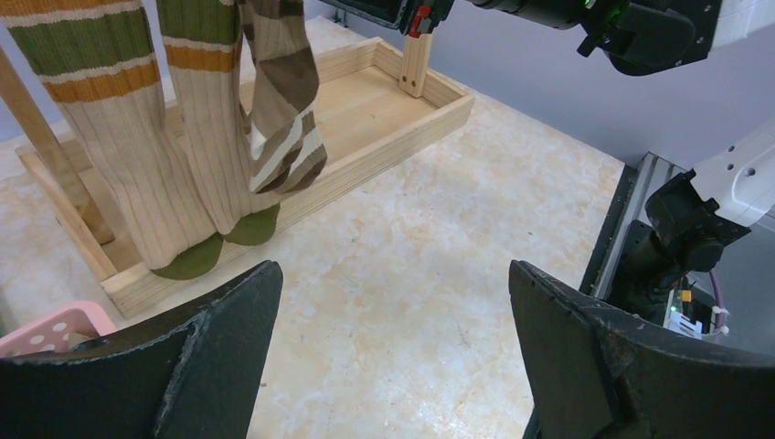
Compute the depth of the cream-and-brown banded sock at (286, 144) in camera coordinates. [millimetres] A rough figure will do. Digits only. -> 332
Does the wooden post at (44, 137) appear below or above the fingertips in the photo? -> above
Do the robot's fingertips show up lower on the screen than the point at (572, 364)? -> no
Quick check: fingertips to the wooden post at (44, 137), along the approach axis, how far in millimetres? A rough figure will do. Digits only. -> 179
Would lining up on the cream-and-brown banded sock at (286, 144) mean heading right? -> no
